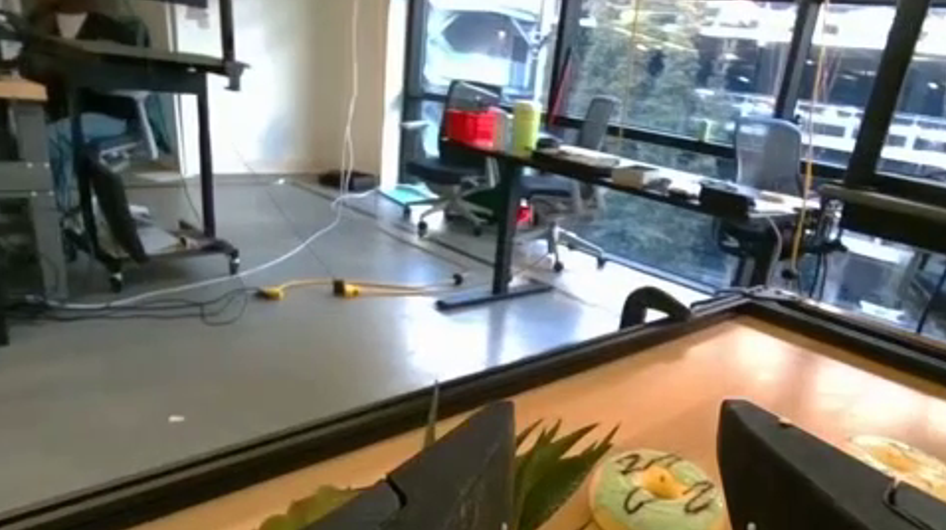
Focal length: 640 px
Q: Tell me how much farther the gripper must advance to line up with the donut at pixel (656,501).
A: 22.0 cm
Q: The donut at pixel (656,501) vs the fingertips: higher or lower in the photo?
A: Lower
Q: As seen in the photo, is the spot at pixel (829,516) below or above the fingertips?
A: Below
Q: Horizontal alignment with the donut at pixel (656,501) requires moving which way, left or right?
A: Right
